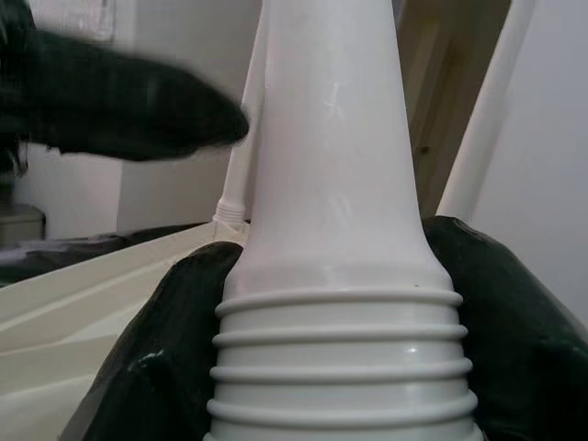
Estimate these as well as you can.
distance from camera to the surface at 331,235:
0.064 meters
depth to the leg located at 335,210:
0.065 meters
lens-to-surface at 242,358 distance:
0.061 meters
